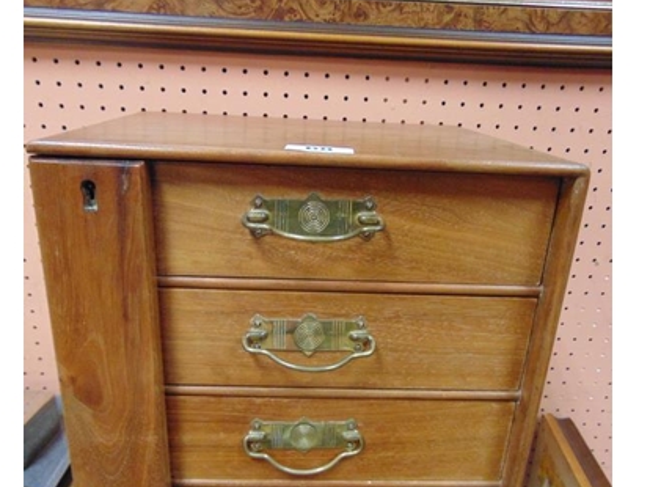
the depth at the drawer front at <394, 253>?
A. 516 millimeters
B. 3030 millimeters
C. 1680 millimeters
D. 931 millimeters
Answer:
A
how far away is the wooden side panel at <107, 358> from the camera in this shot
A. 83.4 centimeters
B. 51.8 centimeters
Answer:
B
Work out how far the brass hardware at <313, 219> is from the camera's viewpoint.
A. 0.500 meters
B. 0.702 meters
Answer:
A
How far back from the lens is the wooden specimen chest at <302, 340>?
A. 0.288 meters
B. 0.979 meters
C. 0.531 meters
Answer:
C
